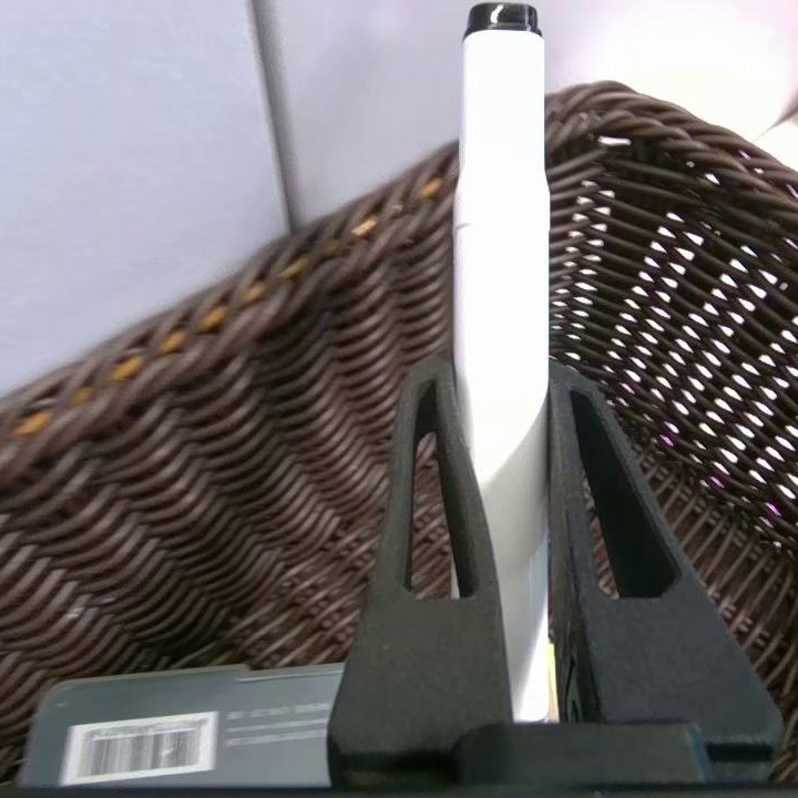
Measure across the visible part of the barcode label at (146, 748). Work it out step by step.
Actual span ≈ 3.6 cm
Edge pixels: (64, 756), (215, 742)
Apparent span = √((215 - 64)² + (756 - 742)²) = 152 px
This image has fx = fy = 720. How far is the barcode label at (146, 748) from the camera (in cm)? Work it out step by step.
Distance = focal length · actual span / apparent span = 720 · 3.6 / 152 = 17.1 cm
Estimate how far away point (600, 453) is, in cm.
15.1
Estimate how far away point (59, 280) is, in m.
0.14
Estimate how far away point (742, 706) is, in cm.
9.7
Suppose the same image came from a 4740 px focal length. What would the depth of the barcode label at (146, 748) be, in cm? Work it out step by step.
Distance = focal length · actual span / apparent span = 4740 · 3.6 / 152 = 112.3 cm
